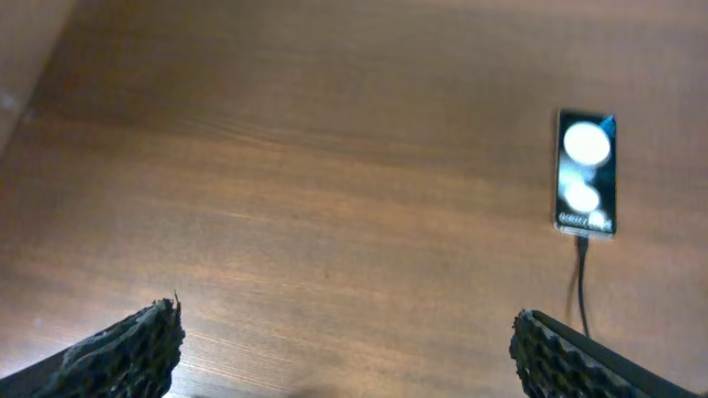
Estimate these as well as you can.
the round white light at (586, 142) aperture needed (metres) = 0.059
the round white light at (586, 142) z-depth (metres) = 0.459
